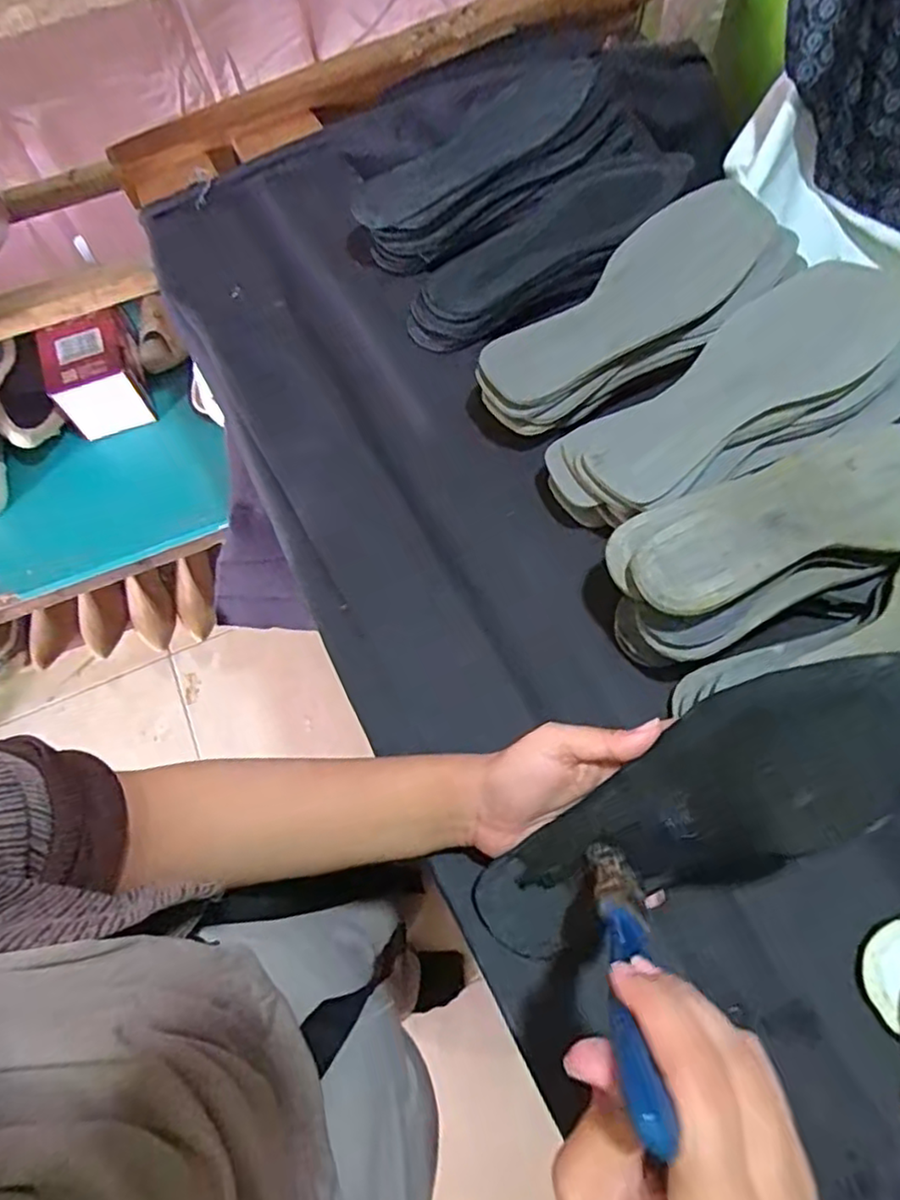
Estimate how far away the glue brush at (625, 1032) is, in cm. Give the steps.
Edges: (607, 845), (657, 1162)
Actual size parallel to the image plane ≈ 12.4 cm
Size in the image = sqrt((657 - 607)^2 + (1162 - 845)^2) = 321 px
Focal length ≈ 660 px
Distance = focal length * actual size / size in the image = 660 * 12.4 / 321 = 25.5 cm
